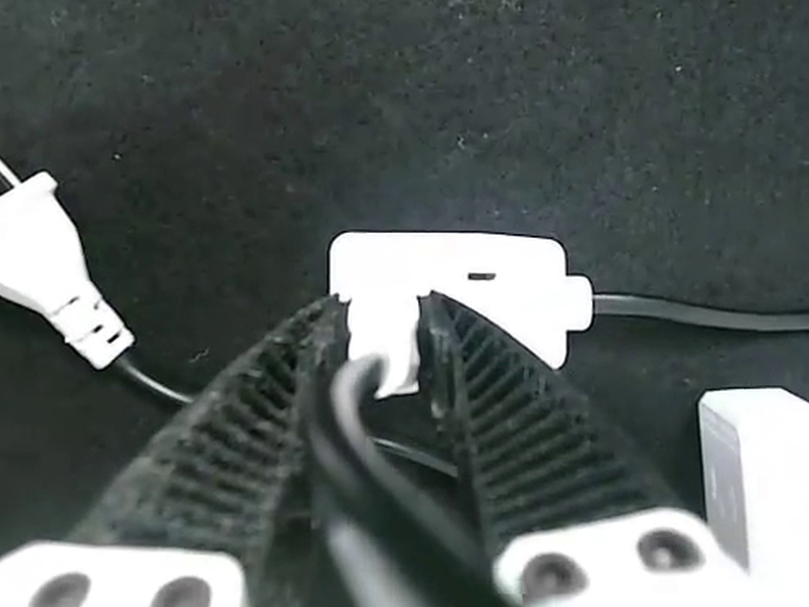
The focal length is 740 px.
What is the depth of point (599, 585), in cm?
7.4
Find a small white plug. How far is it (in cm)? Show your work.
Location: (18, 246)
Opposite edges: (2, 297), (62, 208)
Size in the image = sqrt((62 - 2)^2 + (297 - 208)^2) = 107 px
True size: about 2.0 cm
Depth = focal length * true size / size in the image = 740 * 2.0 / 107 = 13.8 cm
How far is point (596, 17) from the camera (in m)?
0.182
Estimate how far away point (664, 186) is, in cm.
18.0
